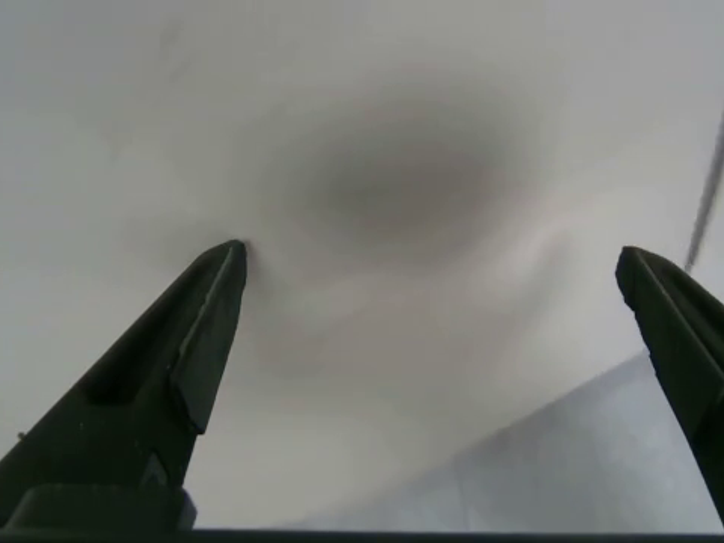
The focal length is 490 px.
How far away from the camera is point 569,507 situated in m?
0.58

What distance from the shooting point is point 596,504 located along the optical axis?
0.57m

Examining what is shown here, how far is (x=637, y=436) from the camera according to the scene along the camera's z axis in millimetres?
567

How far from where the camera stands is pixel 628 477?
0.56 meters

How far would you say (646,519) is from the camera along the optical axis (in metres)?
0.54

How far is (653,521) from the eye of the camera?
0.53m
